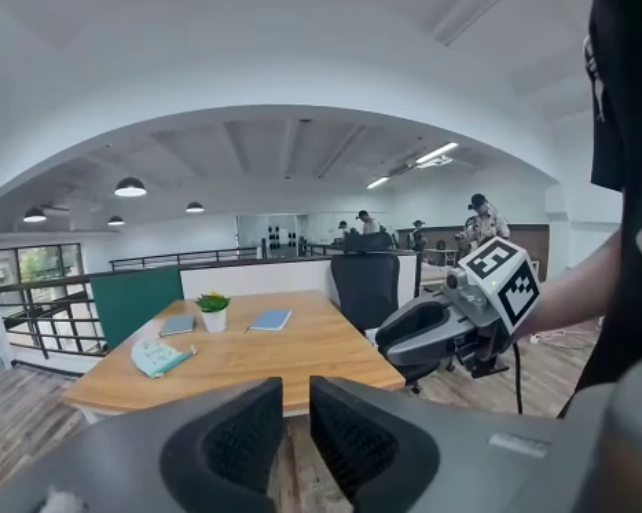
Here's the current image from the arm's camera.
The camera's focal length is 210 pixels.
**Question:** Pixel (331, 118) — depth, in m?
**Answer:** 1.640 metres

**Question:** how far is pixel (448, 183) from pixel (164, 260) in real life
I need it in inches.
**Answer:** 284.7 inches

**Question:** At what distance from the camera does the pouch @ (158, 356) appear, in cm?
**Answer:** 50.8 centimetres

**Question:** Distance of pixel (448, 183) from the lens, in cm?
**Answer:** 444.3 centimetres

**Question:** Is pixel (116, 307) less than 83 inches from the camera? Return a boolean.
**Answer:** true

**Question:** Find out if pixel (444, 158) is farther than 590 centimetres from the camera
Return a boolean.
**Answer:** false

